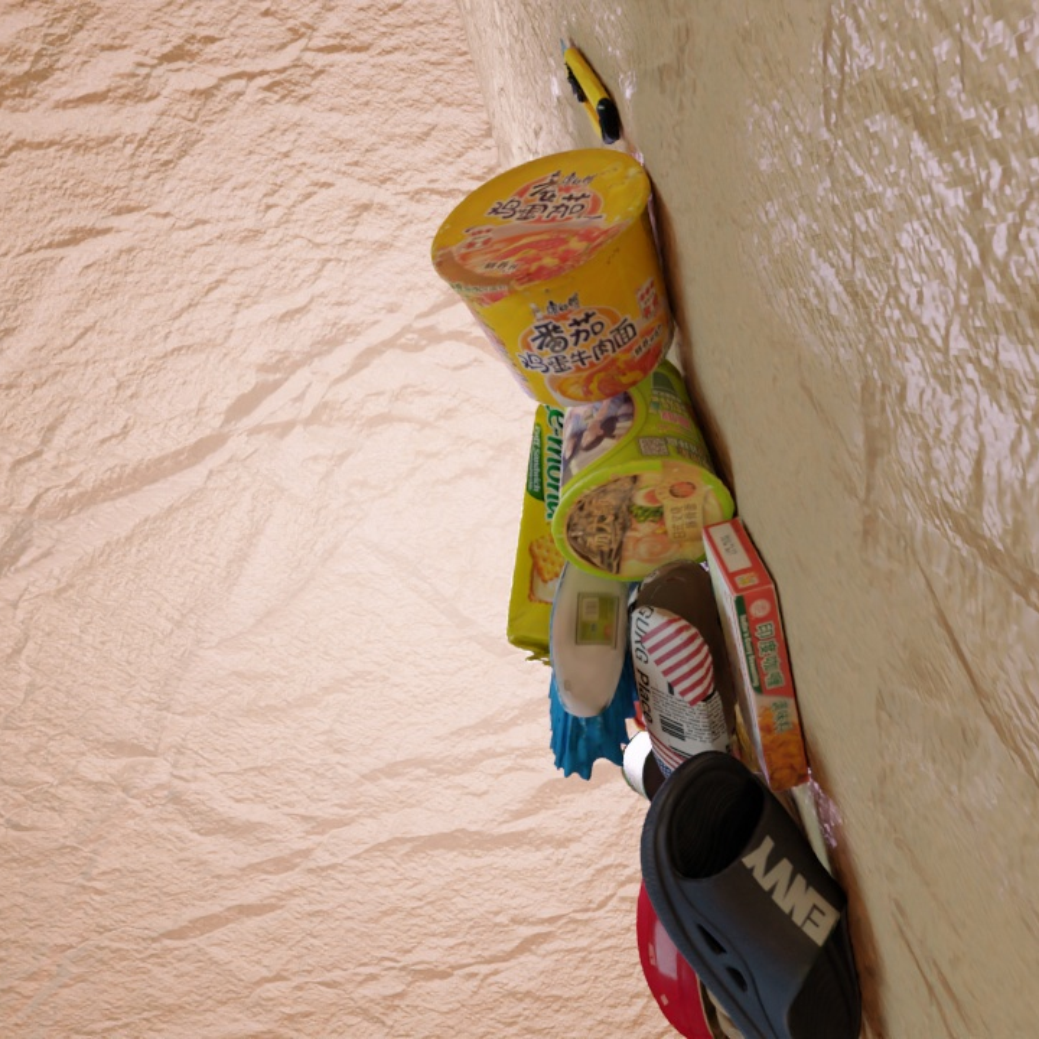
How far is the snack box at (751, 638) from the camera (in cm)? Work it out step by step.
Edges: (730, 519), (787, 790)
Physical size parallel to the image plane ~ 16.8 cm
Size in the image = sqrt((787 - 730)**2 + (790 - 519)**2) = 277 px
Focal length ~ 1320 px
Distance from the camera = focal length * physical size / size in the image = 1320 * 16.8 / 277 = 80.1 cm
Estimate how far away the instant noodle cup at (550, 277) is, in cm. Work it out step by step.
Edges: (555, 153), (553, 406)
Physical size parallel to the image plane ~ 15.6 cm
Size in the image = sqrt((555 - 553)**2 + (406 - 153)**2) = 253 px
Distance from the camera = focal length * physical size / size in the image = 1320 * 15.6 / 253 = 81.4 cm
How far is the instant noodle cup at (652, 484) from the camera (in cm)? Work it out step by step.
Edges: (571, 408), (644, 578)
Physical size parallel to the image plane ~ 11.8 cm
Size in the image = sqrt((644 - 571)**2 + (578 - 408)**2) = 185 px
Distance from the camera = focal length * physical size / size in the image = 1320 * 11.8 / 185 = 84.2 cm
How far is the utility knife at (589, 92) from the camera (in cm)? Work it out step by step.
Edges: (564, 48), (620, 139)
Physical size parallel to the image plane ~ 7.3 cm
Size in the image = sqrt((620 - 564)**2 + (139 - 48)**2) = 107 px
Distance from the camera = focal length * physical size / size in the image = 1320 * 7.3 / 107 = 90.1 cm
